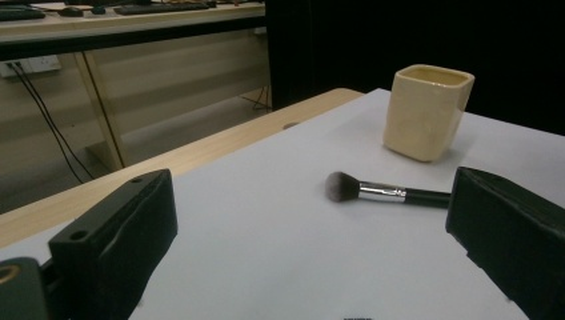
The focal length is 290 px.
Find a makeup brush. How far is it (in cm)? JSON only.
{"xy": [345, 190], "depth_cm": 31.9}
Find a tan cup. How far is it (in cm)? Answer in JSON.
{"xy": [431, 92], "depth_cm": 34.3}
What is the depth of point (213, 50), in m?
1.568
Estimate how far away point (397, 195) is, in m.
0.318
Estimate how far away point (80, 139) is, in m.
1.266
